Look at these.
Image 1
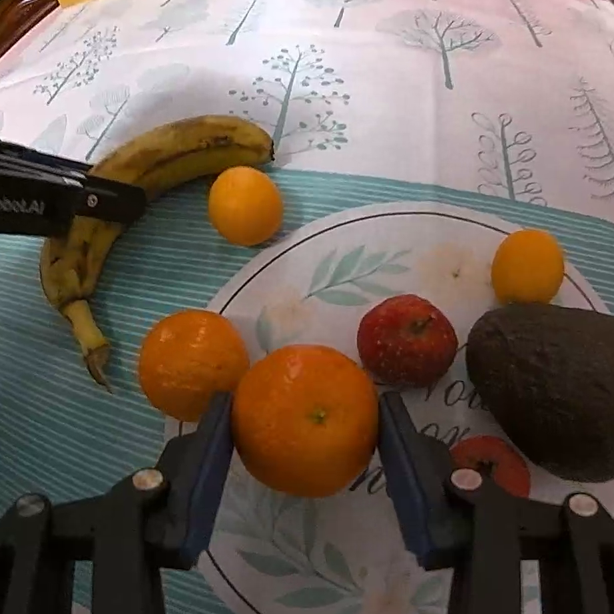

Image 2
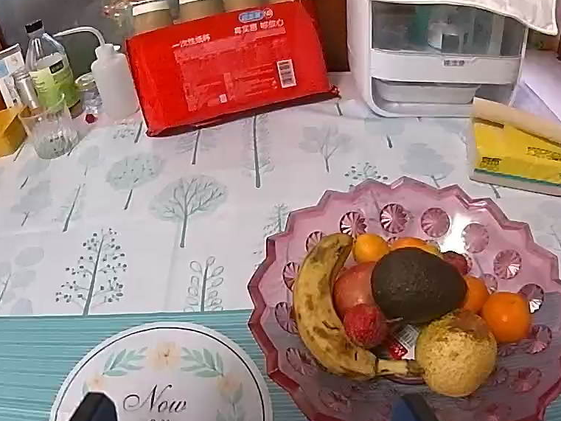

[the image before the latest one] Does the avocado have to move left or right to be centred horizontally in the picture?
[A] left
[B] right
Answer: A
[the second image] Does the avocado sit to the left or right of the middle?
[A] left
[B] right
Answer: B
